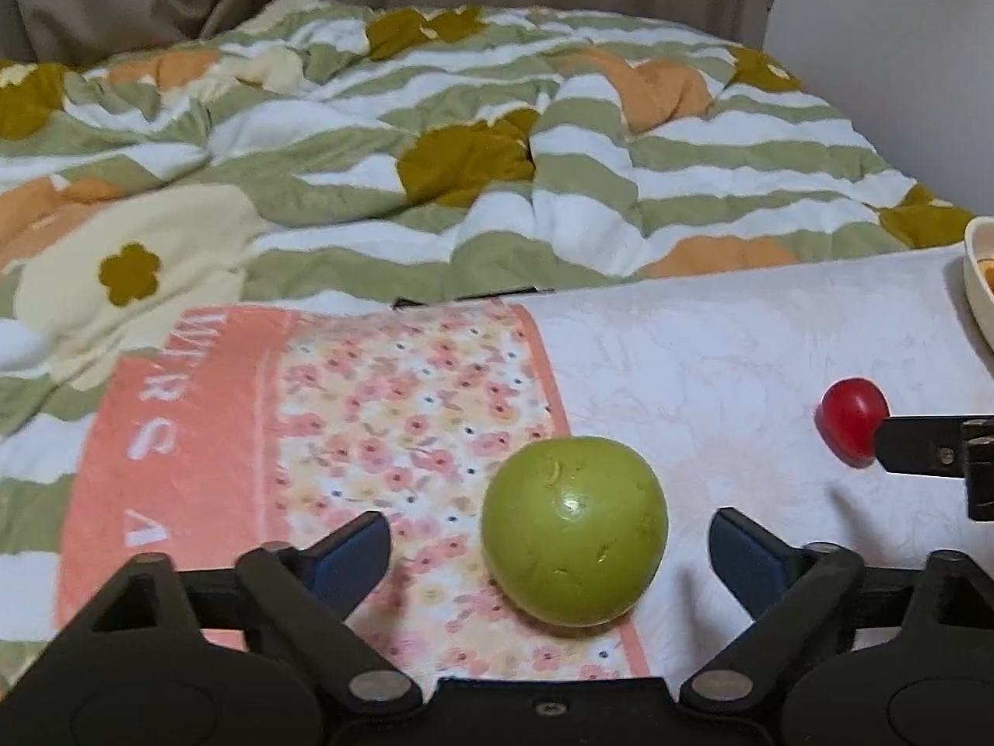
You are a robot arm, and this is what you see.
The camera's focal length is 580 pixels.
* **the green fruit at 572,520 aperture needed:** 0.052 meters
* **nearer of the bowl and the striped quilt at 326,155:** the bowl
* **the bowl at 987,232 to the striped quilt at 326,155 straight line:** 0.650 meters
